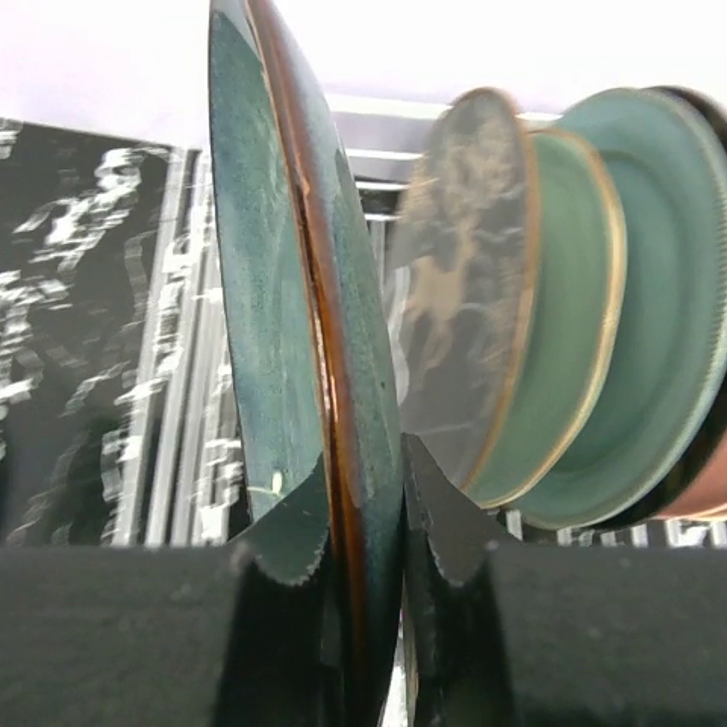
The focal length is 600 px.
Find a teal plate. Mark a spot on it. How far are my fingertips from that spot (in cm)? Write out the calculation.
Where the fingertips would meet: pixel (377, 447), depth ~ 14.9 cm
Teal plate: pixel (670, 167), depth ~ 24.5 cm
Ahead = object depth - fingertip depth = 24.5 - 14.9 = 9.6 cm
Right of the fingertips ~ 12.1 cm
Down from the fingertips ~ -10.4 cm
Straight-line distance = sqrt(ahead**2 + right**2 + down**2) = sqrt(9.6**2 + 12.1**2 + (-10.4)**2) = 18.6 cm
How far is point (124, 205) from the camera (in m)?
0.438
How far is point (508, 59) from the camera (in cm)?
35.6
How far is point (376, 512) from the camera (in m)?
0.096
